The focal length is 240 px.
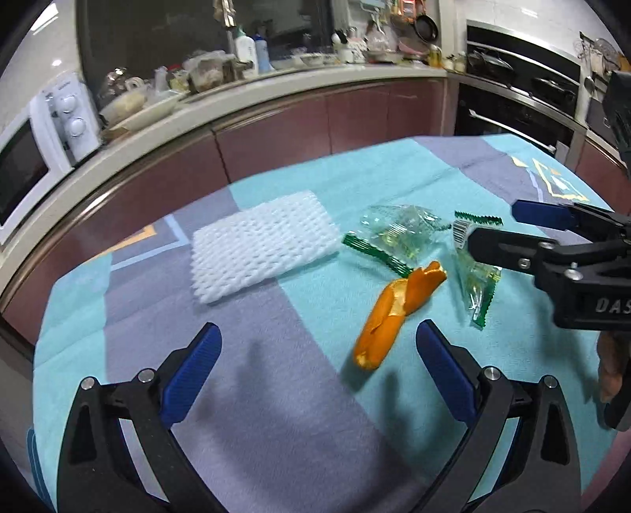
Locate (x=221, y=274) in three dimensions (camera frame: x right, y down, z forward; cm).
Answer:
(-6.8, 1.4, 16.3)

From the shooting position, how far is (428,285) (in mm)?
137

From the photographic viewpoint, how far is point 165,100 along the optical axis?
1.333 feet

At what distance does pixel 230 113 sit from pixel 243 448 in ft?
1.853

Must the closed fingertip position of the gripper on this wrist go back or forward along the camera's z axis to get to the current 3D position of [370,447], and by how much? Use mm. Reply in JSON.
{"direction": "back", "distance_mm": 35}

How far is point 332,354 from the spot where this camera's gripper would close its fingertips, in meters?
0.026

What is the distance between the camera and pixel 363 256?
0.183 meters

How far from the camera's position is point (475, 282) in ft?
0.485

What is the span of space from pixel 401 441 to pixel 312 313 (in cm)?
9.8

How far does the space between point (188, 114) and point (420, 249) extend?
18.93 inches

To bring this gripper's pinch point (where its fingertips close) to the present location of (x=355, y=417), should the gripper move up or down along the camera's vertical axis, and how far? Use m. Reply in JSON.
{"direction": "down", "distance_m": 0.052}

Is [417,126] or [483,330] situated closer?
[483,330]

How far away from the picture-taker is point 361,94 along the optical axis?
0.679 metres

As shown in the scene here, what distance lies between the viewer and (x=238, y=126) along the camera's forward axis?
18.42 inches

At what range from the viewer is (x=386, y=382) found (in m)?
0.120

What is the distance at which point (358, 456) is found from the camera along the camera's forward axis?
3.63 inches

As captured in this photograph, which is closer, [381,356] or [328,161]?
[381,356]

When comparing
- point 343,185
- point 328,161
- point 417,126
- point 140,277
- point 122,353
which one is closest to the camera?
point 122,353

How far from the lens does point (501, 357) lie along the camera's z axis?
0.114 meters

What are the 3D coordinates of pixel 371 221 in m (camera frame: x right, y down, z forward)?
(0.038, -0.024, 0.171)

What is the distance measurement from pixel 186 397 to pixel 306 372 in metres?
0.075

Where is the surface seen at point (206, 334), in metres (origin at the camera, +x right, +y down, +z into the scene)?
(-0.049, 0.035, 0.095)

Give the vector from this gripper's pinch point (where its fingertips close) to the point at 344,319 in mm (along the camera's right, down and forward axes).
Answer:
(17, 6, 20)

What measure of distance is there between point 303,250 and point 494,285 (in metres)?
0.148

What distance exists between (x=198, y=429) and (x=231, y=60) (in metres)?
1.122

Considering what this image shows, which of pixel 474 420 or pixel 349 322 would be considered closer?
pixel 474 420

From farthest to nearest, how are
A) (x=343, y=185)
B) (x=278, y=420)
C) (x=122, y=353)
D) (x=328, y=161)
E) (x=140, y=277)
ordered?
(x=328, y=161), (x=343, y=185), (x=140, y=277), (x=122, y=353), (x=278, y=420)
